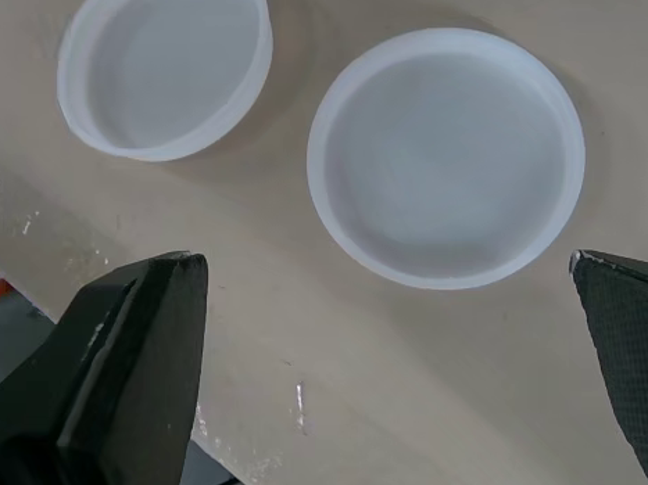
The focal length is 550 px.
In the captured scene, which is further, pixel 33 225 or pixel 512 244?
pixel 33 225

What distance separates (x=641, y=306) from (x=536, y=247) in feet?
0.140

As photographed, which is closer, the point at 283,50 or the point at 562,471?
the point at 562,471

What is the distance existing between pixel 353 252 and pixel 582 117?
64 mm

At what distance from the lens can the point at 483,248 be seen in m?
0.124

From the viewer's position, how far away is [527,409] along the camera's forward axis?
116 millimetres

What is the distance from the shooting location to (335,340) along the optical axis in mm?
133

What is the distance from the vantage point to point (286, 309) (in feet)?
0.452

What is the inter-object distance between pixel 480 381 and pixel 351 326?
3.2 cm

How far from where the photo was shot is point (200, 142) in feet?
0.482

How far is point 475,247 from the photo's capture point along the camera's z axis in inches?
4.90

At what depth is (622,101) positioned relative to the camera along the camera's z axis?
124 mm

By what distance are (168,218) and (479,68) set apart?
9.2cm

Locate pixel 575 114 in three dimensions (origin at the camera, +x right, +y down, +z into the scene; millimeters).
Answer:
(59, -30, 124)

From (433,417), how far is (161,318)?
7.8 cm

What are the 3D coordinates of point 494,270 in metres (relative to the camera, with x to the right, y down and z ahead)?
(0.038, 0.006, 0.120)

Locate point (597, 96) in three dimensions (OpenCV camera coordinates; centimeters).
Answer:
(6.6, -3.5, 12.6)

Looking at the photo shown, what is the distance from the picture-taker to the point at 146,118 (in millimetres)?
158

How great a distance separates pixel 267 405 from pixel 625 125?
0.358 ft

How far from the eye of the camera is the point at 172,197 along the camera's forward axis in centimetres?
15.2
